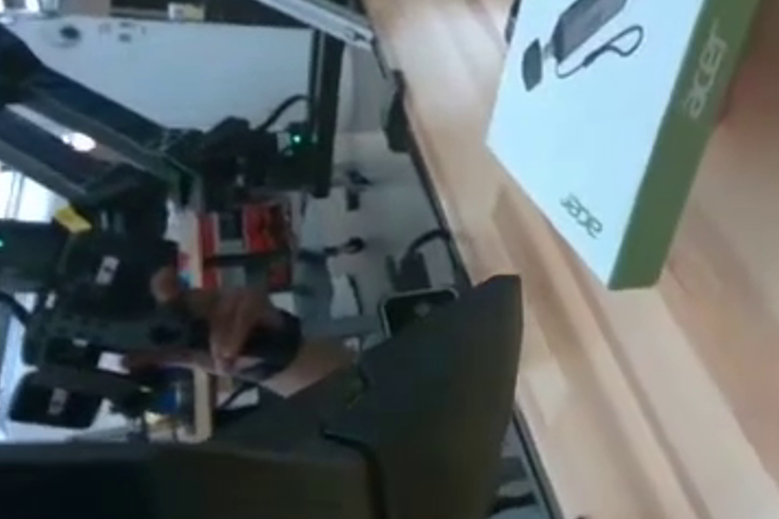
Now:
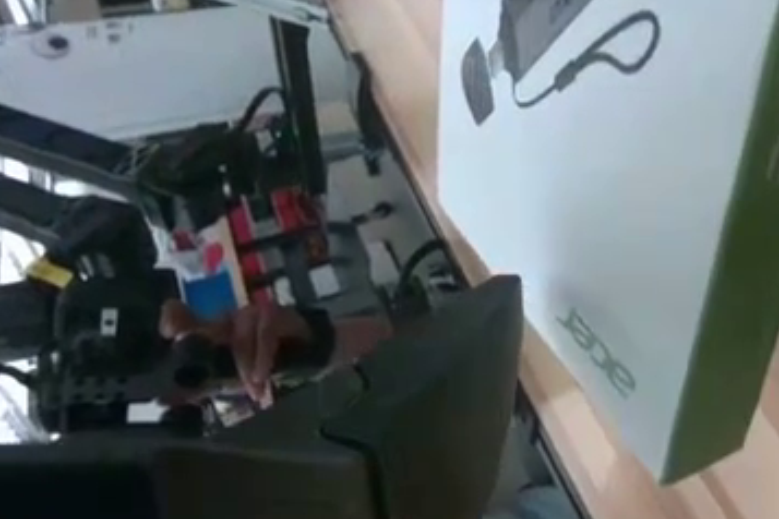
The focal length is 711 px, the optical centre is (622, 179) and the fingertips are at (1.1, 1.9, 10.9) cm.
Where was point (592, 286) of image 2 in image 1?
[588, 172]
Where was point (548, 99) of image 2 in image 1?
[577, 72]
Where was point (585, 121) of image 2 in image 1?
[596, 84]
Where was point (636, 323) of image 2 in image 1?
[609, 185]
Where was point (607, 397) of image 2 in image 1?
[584, 244]
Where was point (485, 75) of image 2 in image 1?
[539, 60]
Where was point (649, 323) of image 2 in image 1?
[611, 190]
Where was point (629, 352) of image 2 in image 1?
[603, 203]
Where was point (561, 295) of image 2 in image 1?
[568, 183]
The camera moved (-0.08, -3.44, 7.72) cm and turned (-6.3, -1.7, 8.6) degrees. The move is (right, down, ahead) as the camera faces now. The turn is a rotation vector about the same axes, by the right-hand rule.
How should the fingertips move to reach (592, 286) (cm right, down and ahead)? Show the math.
Match in image 1: (588, 172)
Lens distortion: small
With the camera's turn undone = (588, 172) rotated by (6.3, 1.7, -8.6) degrees = (602, 97)
Disparity in y = 97 − 286 = -189 px
Pixels from centre = 97 − 179 = -82 px
Depth = (focal length × move down − pixels from centre × move ahead) / disparity = (711 × (-3.44) − (-82) × 7.72) / (-189) = (-2445.84 − (-633.04)) / (-189) = -1812.8 / (-189) = 9.6 cm
Right of the camera = (x − centre x) × depth / focal length = (592 − 622) × 9.6 / 711 = -0.4 cm
Down from the camera = (y − centre y) × depth / focal length = (286 − 179) × 9.6 / 711 = 1.4 cm
From the fingertips = (right, down, depth) − fingertips = (-0.4, 1.4, 9.6) − (1.1, 1.9, 10.9) = (-1.5, -0.5, -1.3) cm
Between the fingers? yes
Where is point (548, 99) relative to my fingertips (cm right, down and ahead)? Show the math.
Match in image 1: (577, 72)
Lens distortion: small
With the camera's turn undone = (577, 72) rotated by (6.3, 1.7, -8.6) degrees = (576, -2)
Disparity in y = -2 − 99 = -101 px
Pixels from centre = -2 − 179 = -181 px
Depth = (focal length × move down − pixels from centre × move ahead) / disparity = (711 × (-3.44) − (-181) × 7.72) / (-101) = (-2445.84 − (-1397.32)) / (-101) = -1048.52 / (-101) = 10.4 cm
Right of the camera = (x − centre x) × depth / focal length = (548 − 622) × 10.4 / 711 = -1.1 cm
Down from the camera = (y − centre y) × depth / focal length = (99 − 179) × 10.4 / 711 = -1.2 cm
From the fingertips = (right, down, depth) − fingertips = (-1.1, -1.2, 10.4) − (1.1, 1.9, 10.9) = (-2.2, -3.1, -0.5) cm
Between the fingers? no
